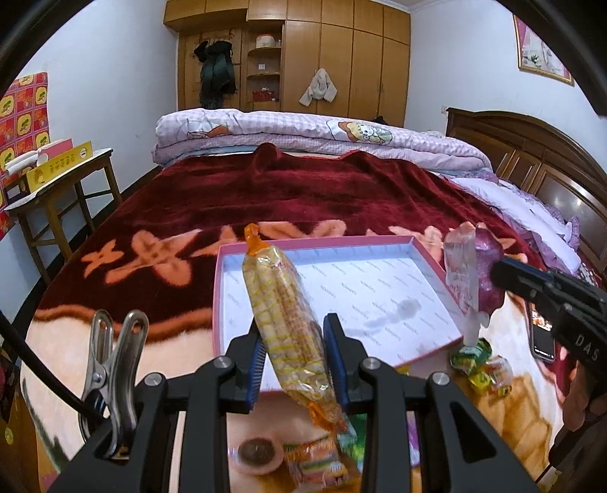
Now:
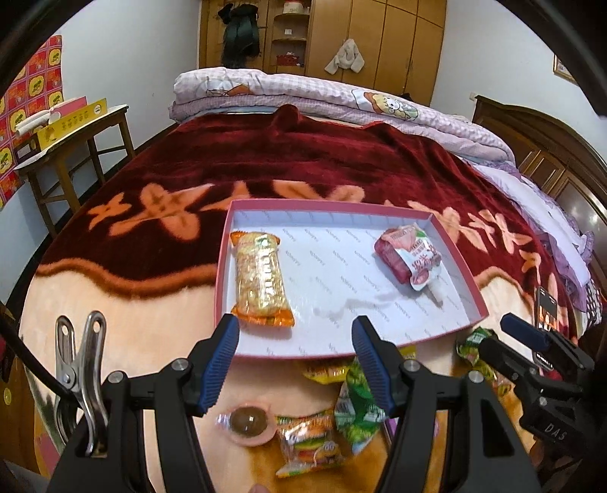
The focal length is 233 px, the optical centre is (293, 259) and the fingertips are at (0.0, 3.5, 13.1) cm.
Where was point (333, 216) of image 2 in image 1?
[317, 252]
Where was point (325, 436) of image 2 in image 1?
[331, 458]
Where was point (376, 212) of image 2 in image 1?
[358, 243]
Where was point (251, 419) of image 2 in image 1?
[258, 449]
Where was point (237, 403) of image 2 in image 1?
[244, 437]
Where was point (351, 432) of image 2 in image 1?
[354, 452]
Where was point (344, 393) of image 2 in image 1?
[343, 417]
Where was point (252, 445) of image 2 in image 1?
[262, 474]
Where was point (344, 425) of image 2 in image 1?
[347, 446]
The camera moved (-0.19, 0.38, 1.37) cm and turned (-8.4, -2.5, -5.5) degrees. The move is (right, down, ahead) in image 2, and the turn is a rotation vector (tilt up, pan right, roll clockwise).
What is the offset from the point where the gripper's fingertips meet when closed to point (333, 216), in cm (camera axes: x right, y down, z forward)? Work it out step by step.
Match in image 1: (317, 252)
Lens distortion: small
With the camera's turn undone = (317, 252) rotated by (8.4, 2.5, 5.5) degrees = (330, 220)
Shift in y = 220 - 216 = 4 px, too small to triangulate
Estimated depth ≈ 28.3 cm
Right of the camera = (x - centre x) * depth / focal length = (333 - 293) * 28.3 / 233 = 4.9 cm
Down from the camera = (y - centre y) * depth / focal length = (216 - 259) * 28.3 / 233 = -5.2 cm
From the fingertips = (right, down, depth) - fingertips = (4.9, -5.2, 28.3) - (0.0, 3.5, 13.1) = (4.9, -8.7, 15.2) cm
Is that point where the fingertips would close? no
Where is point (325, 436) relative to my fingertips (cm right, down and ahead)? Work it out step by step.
Match in image 1: (331, 458)
Lens distortion: too large to triangulate
Estimated depth ≈ 12.3 cm
Right of the camera ≈ 2.2 cm
Down from the camera ≈ 12.0 cm
From the fingertips = (right, down, depth) - fingertips = (2.2, 12.0, 12.3) - (0.0, 3.5, 13.1) = (2.2, 8.5, -0.8) cm
Is that point where the fingertips would close? no
